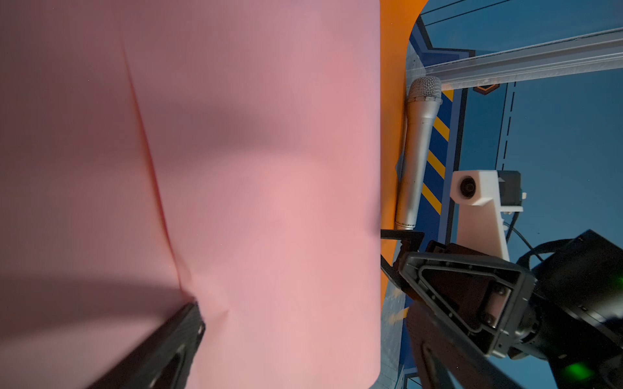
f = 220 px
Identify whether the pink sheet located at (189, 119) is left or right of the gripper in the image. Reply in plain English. To grasp the pink sheet located at (189, 119), the jaws have to slide left.
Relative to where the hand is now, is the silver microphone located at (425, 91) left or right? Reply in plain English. To bring the tool in line with the silver microphone located at (425, 91), nudge it right.
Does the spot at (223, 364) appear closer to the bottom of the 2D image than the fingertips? Yes.
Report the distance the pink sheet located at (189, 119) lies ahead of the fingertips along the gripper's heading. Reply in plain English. Looking down the gripper's axis, the fingertips are behind the pink sheet located at (189, 119) by 2.5 centimeters.
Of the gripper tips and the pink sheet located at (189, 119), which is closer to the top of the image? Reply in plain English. The pink sheet located at (189, 119) is closer to the top edge than the gripper tips.
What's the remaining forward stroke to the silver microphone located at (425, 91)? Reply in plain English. The fingertips would draw even with the silver microphone located at (425, 91) after a forward move of 27.6 centimeters.
